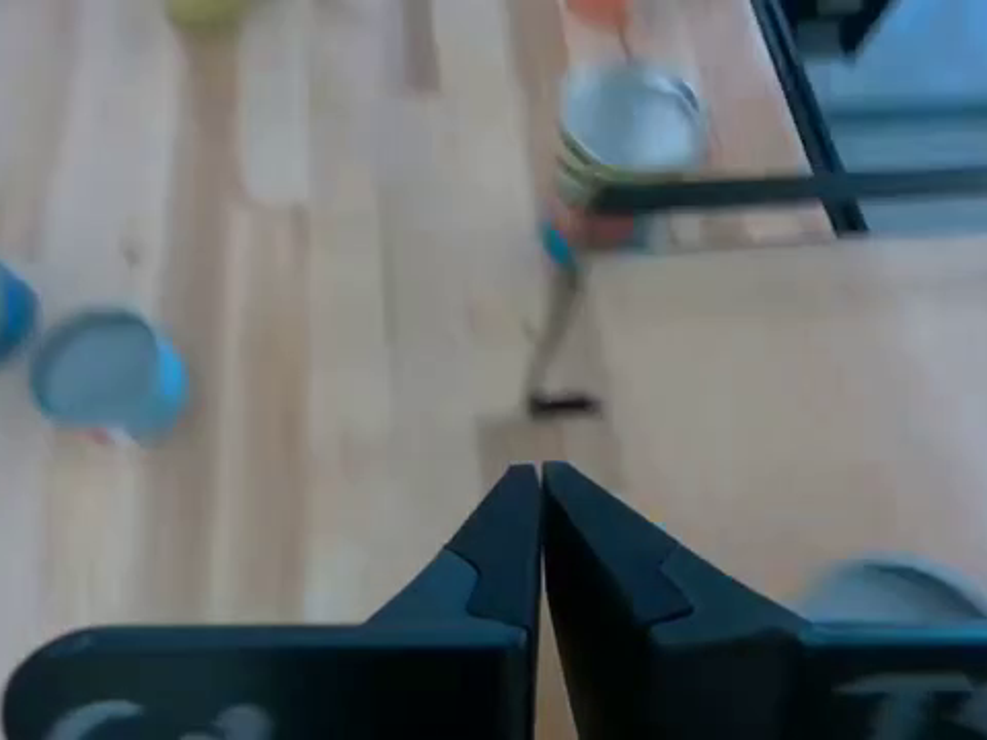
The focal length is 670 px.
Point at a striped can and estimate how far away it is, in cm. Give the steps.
Position in the image: (630, 109)
Endpoints: (558, 159), (683, 175)
Span in the image = √((683 - 558)² + (175 - 159)²) = 126 px
Real span ≈ 5.8 cm
Depth = focal length × real span / span in the image = 670 × 5.8 / 126 = 30.8 cm
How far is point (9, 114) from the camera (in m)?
0.41
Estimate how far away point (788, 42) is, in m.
0.46
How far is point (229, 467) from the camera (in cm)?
33.7
